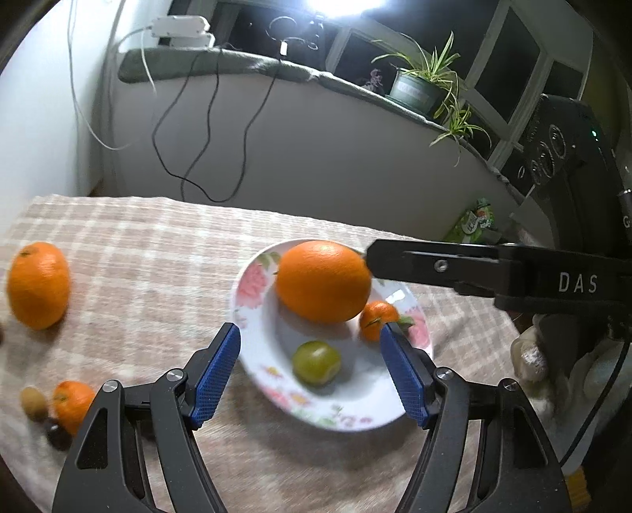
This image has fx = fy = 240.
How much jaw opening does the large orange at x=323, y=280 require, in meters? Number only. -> 0.073
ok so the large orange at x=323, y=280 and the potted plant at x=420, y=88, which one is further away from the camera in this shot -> potted plant
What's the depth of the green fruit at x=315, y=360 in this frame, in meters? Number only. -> 0.155
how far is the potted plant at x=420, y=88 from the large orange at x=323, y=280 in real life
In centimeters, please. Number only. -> 64.2
